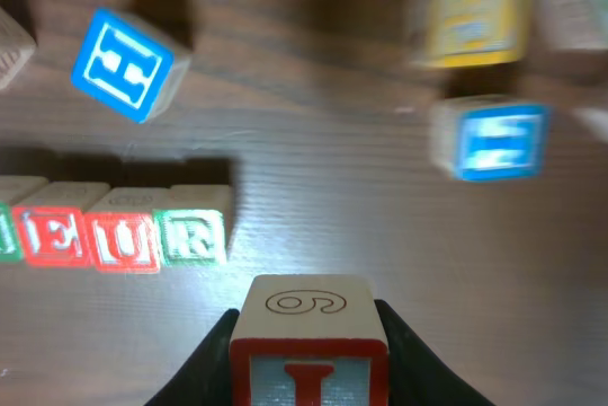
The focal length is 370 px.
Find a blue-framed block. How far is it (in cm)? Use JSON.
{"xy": [124, 63], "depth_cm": 13.4}
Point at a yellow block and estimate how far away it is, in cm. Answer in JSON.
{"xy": [476, 27], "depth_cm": 13.2}
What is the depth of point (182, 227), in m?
0.161
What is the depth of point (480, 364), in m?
0.239
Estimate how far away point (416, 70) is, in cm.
16.6
